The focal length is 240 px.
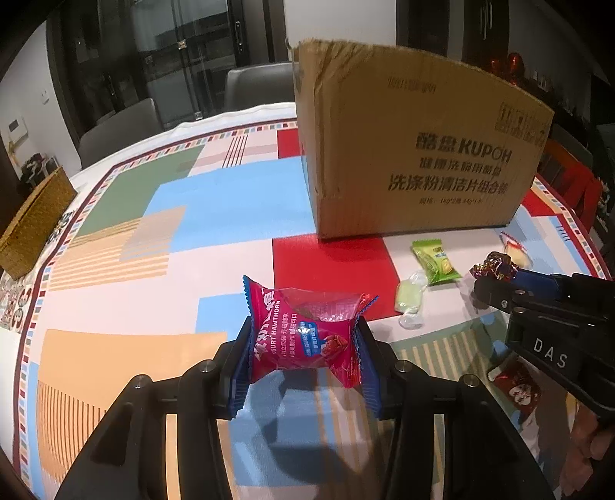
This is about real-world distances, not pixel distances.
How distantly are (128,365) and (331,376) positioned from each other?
15.7 centimetres

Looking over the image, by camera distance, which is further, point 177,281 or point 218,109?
point 218,109

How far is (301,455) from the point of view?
0.337 ft

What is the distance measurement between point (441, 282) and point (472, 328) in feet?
0.151

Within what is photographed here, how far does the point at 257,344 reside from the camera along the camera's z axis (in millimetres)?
95

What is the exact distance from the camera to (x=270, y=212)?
0.749 feet

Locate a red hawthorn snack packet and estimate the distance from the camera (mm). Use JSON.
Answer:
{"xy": [304, 334], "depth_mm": 92}

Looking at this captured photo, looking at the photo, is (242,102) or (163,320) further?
(242,102)

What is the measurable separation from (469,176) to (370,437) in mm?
200

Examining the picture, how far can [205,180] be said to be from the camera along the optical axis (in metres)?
0.282

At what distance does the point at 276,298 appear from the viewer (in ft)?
0.353

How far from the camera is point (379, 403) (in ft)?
0.208

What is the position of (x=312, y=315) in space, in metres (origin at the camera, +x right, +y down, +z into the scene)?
(0.003, 0.023, 0.100)

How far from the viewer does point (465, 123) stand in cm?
11.3

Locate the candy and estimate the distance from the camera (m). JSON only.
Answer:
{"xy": [494, 265], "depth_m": 0.125}

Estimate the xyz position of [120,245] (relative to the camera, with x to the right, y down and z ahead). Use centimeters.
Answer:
(-22.0, -2.0, 22.0)

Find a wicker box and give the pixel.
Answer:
[35,227]

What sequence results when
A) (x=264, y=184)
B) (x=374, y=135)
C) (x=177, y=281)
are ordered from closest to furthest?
(x=374, y=135), (x=177, y=281), (x=264, y=184)

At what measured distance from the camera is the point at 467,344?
0.135 m

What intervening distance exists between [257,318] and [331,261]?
98 mm
